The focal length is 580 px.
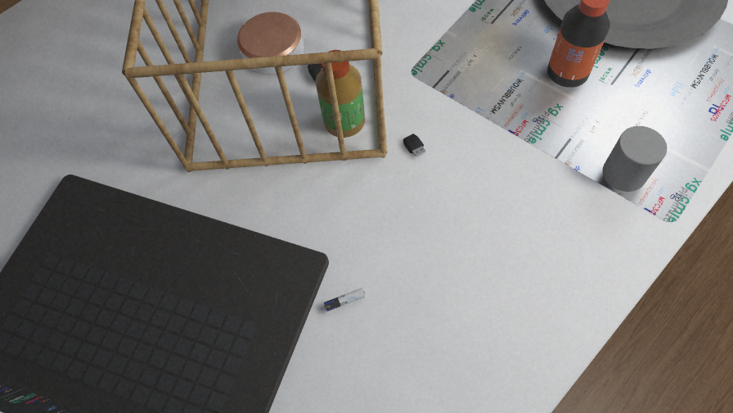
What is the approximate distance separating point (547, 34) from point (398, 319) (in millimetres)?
440

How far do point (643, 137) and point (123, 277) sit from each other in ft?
1.923

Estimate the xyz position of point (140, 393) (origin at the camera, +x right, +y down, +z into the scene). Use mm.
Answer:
(-226, 187, 584)

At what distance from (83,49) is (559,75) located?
647 millimetres

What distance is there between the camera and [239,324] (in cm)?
61.1

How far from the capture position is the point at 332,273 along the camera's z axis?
2.116 ft

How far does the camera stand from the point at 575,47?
2.232ft

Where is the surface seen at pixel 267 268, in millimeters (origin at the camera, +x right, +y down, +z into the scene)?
(-109, 68, 639)

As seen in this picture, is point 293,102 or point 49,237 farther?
point 293,102

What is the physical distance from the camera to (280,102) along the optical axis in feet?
2.482

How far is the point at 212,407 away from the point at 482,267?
31.4 cm

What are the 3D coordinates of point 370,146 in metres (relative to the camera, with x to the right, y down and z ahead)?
(0.005, -0.074, 0.718)

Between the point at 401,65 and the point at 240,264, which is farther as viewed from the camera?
the point at 401,65

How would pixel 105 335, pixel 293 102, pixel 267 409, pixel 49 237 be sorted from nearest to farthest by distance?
pixel 267 409
pixel 105 335
pixel 49 237
pixel 293 102

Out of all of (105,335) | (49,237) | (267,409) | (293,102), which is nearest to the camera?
(267,409)

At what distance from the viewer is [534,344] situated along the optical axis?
0.597m

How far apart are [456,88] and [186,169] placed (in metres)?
0.353

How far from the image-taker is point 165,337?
60.9 centimetres

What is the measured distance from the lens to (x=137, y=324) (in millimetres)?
618

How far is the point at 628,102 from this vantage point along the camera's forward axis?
72.5 cm

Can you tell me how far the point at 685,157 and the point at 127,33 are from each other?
751 mm

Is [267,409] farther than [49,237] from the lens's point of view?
No

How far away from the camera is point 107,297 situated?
634 millimetres
